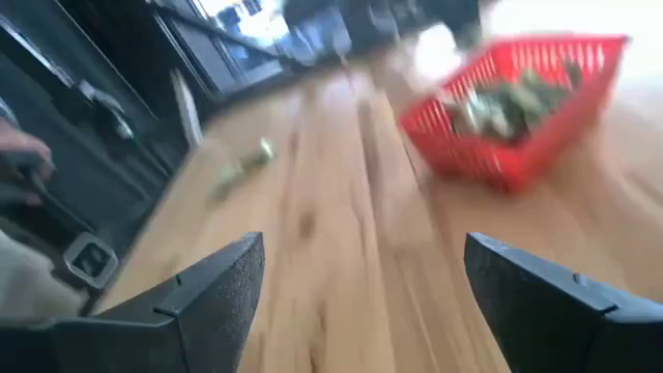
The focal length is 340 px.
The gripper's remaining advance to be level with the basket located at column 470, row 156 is 13.7 centimeters.
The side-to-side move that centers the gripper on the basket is 8.4 centimeters to the right.
